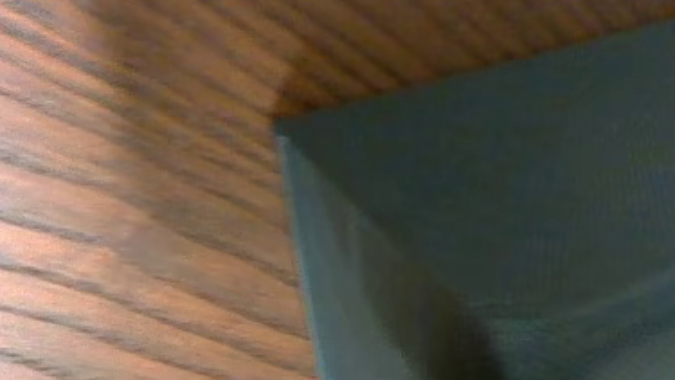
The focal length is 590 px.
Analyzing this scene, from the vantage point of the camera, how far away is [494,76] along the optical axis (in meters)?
0.141

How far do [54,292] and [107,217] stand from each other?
20 millimetres

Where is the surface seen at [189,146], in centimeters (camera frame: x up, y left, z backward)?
(0.9, 3.1, -12.2)

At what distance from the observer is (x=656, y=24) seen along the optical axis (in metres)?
0.160

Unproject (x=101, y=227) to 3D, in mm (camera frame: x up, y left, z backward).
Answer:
(-8, 49, -122)

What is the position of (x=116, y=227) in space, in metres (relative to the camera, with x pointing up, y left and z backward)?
(-0.008, 0.046, -0.123)

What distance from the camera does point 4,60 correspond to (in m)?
0.102

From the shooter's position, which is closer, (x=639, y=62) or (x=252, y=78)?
(x=252, y=78)

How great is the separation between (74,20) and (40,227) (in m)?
0.041

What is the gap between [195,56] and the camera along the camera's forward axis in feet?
0.377

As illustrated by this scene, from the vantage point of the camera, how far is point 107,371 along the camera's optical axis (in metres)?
0.137

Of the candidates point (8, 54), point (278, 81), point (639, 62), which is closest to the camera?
point (8, 54)

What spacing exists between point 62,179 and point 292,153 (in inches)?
1.80

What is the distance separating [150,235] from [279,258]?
32mm

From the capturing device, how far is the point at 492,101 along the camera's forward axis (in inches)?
5.21

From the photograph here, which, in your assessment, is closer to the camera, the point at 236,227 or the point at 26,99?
the point at 26,99

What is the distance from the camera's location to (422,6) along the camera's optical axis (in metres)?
0.131

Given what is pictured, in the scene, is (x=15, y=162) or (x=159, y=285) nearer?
(x=15, y=162)

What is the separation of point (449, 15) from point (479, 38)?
0.011 meters

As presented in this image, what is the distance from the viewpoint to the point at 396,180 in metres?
0.113

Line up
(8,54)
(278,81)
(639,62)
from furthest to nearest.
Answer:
(639,62), (278,81), (8,54)

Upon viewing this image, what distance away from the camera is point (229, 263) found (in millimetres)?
138
